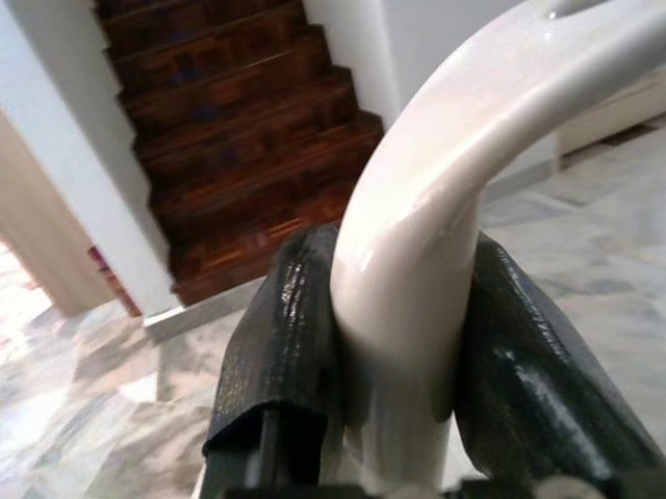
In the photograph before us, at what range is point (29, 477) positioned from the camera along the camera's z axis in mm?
1057

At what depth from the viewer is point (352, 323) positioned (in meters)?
0.062

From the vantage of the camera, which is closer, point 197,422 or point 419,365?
point 419,365

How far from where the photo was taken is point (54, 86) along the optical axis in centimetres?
98.4

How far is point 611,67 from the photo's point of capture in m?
0.072

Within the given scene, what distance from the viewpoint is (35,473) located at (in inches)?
41.89

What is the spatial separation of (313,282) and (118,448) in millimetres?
1226

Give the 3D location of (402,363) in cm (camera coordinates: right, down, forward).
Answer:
(1.0, 1.8, 6.2)

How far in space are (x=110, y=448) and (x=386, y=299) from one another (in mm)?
1255

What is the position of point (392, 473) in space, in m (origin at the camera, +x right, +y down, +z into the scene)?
(0.011, 0.041, 0.076)

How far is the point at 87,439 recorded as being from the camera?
3.628 feet

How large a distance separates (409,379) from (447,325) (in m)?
0.010

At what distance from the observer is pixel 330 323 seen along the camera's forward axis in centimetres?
6.5

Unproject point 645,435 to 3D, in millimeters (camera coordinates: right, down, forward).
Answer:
(54, 33, 73)

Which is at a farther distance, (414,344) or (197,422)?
(197,422)

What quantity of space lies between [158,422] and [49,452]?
305mm

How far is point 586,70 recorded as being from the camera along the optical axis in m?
0.072

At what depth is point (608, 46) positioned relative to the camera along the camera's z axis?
7.0cm

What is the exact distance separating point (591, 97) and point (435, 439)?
69 mm
